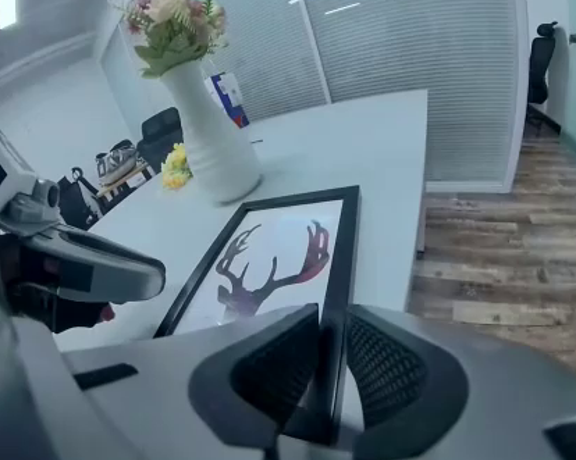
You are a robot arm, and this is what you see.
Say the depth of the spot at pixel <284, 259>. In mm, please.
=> 171 mm
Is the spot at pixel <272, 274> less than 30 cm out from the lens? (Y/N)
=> Y
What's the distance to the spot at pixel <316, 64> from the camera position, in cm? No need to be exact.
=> 104 cm
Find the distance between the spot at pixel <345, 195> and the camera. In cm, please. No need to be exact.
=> 20 cm
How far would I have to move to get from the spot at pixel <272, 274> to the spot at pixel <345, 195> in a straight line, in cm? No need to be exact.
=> 10 cm
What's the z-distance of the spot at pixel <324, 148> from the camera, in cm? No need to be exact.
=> 37 cm
